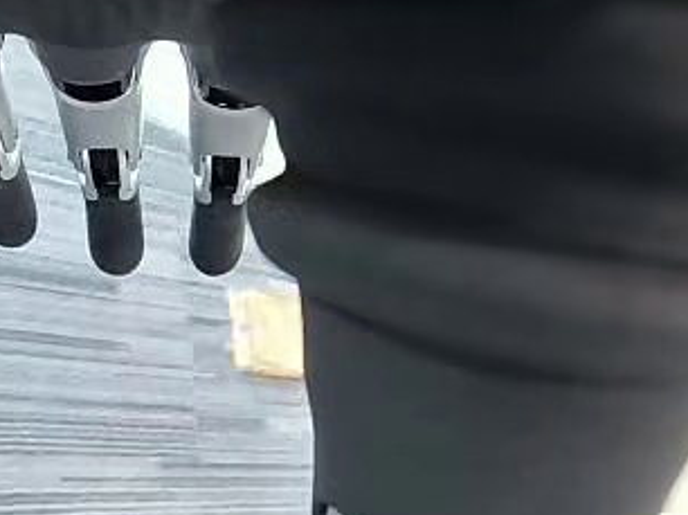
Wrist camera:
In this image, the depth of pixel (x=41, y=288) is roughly 65.6 cm.
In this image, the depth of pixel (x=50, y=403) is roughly 61.9 cm.
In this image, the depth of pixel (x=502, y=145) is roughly 5.2 cm.
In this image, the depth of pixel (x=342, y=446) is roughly 6.5 cm.
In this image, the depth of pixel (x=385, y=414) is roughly 6.0 cm.
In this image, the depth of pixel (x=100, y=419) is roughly 64.7 cm.
